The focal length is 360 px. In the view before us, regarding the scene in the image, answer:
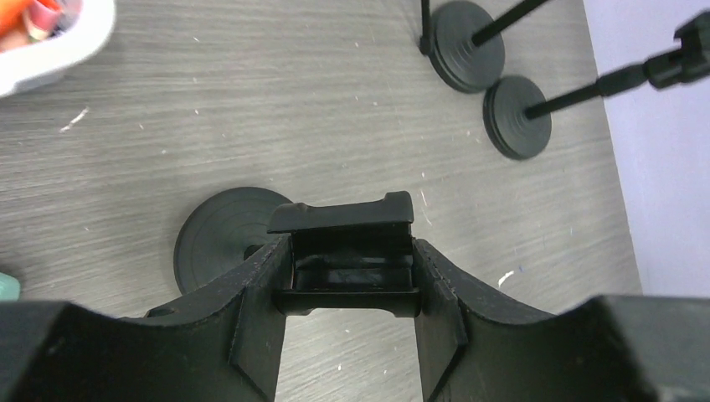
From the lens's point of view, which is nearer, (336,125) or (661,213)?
(336,125)

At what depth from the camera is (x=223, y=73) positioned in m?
0.310

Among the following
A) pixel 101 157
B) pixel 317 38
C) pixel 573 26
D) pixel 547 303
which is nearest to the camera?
pixel 101 157

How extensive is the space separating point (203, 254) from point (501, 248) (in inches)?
13.03

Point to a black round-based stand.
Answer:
[219, 236]

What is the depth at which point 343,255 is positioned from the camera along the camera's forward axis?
0.136 m

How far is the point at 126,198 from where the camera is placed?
0.271m

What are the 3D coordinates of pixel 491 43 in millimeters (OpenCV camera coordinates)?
(164, -190, 430)

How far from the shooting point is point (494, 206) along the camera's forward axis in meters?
0.435

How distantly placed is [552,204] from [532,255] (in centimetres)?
7.9

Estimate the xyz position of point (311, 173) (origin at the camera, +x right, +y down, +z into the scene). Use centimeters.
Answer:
(-4.0, -2.7, 33.7)

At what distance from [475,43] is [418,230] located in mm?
225

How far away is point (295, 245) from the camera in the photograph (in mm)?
138

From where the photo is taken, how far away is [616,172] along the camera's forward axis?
55.4cm

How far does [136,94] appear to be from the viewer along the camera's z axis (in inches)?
11.03

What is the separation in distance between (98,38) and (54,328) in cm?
20.5

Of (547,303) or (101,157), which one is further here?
(547,303)

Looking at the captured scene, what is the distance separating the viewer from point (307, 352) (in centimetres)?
32.1
